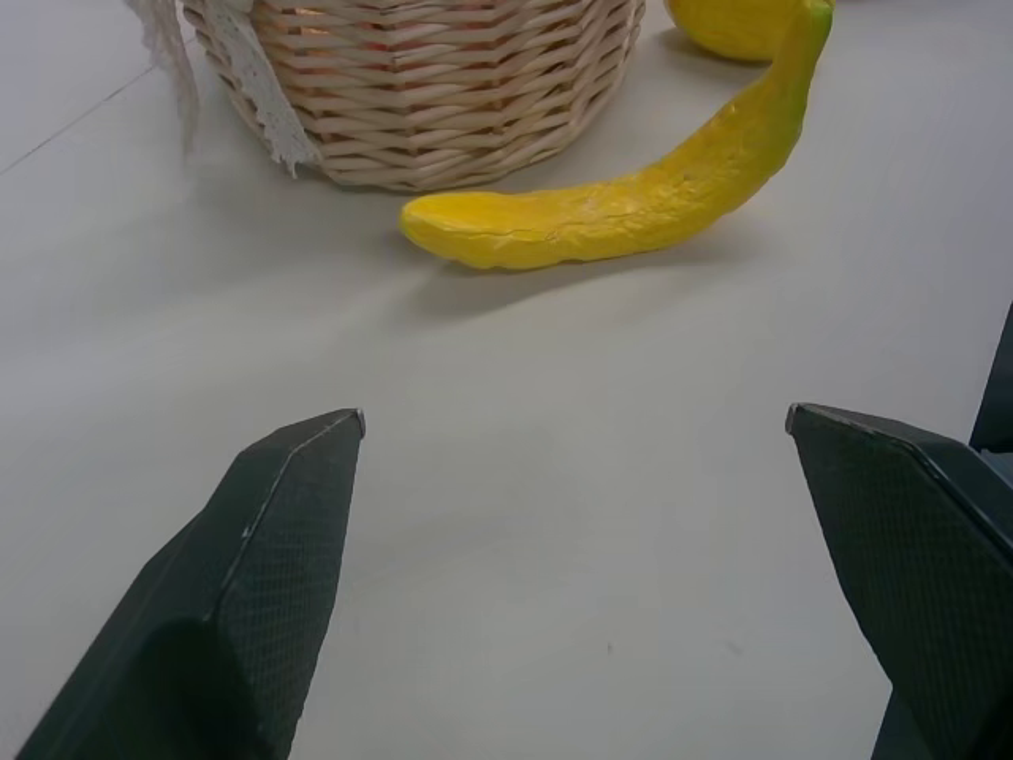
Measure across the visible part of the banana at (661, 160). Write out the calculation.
Actual span ≈ 13.2 cm
Endpoints: (462, 265), (811, 82)
Span in the image = sqrt((811 - 462)^2 + (265 - 82)^2) = 394 px
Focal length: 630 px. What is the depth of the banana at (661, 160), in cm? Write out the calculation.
Depth = focal length * actual span / span in the image = 630 * 13.2 / 394 = 21.1 cm
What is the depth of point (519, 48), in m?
0.221
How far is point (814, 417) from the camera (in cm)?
9.5
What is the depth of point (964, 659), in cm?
6.3
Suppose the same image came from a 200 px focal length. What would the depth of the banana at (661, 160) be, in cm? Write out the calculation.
Depth = focal length * actual span / span in the image = 200 * 13.2 / 394 = 6.7 cm
